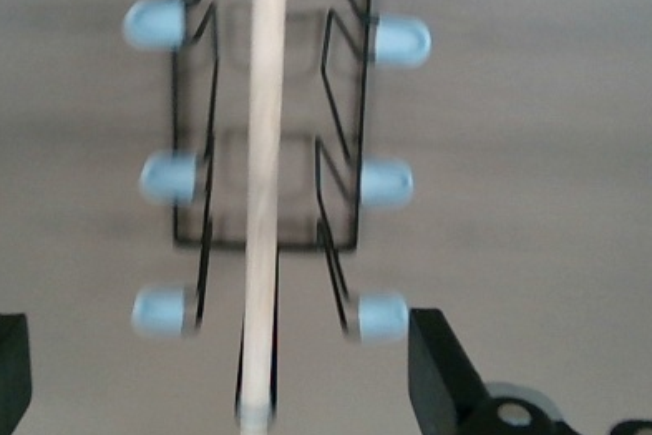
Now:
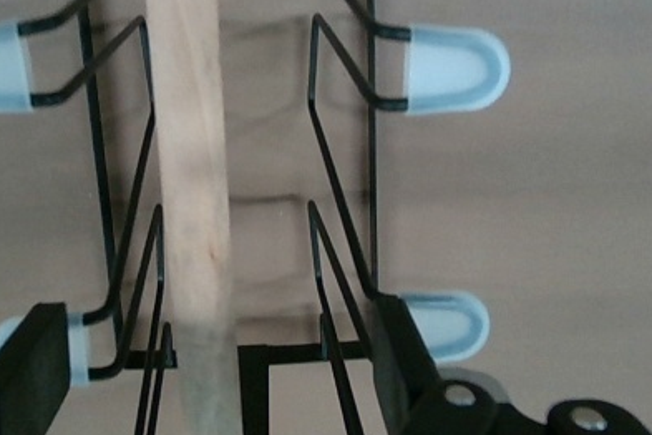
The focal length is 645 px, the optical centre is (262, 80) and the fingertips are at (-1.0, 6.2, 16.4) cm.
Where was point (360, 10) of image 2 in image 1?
[357, 8]
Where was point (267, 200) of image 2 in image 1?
[288, 136]
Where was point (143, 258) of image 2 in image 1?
[208, 172]
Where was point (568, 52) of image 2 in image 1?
[500, 48]
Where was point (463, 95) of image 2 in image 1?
[404, 58]
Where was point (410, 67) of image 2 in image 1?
[376, 41]
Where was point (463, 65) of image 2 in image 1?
[405, 39]
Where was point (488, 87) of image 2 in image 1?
[417, 50]
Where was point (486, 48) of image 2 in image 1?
[417, 29]
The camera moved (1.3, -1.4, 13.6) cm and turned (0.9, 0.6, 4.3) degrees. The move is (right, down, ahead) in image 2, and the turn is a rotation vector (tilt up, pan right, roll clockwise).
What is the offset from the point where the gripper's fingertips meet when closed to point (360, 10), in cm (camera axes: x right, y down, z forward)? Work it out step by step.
Same point in image 1: (357, 8)
Lens distortion: small, but the shift is too small to rely on once the turn is undone
Depth ≈ 28.5 cm
Right of the camera = (x − centre x) × depth / focal length = (360 − 262) × 28.5 / 645 = 4.3 cm
Down from the camera = (y − centre y) × depth / focal length = (10 − 80) × 28.5 / 645 = -3.1 cm
From the fingertips = (right, down, depth) − fingertips = (4.3, -3.1, 28.5) − (-1.0, 6.2, 16.4) = (5.3, -9.3, 12.1) cm
Would the fingertips close on that exact spot? no
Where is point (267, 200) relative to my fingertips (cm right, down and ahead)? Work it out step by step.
Same point in image 1: (288, 136)
Lens distortion: small
Corrected for the turn = (288, 136) rotated by (-0.9, -0.6, -4.3) degrees = (286, 144)
Shift in y = 144 − 200 = -56 px
Pixels from centre = 144 − 80 = 64 px
Depth = (focal length × move down − pixels from centre × move ahead) / shift = (645 × (-1.4) − 64 × 13.6) / (-56) = (-903 − 870.4) / (-56) = -1773.4 / (-56) = 31.7 cm
Right of the camera = (x − centre x) × depth / focal length = (267 − 262) × 31.7 / 645 = 0.2 cm
Down from the camera = (y − centre y) × depth / focal length = (200 − 80) × 31.7 / 645 = 5.9 cm
From the fingertips = (right, down, depth) − fingertips = (0.2, 5.9, 31.7) − (-1.0, 6.2, 16.4) = (1.2, -0.3, 15.3) cm
Would the fingertips close on that exact spot? no
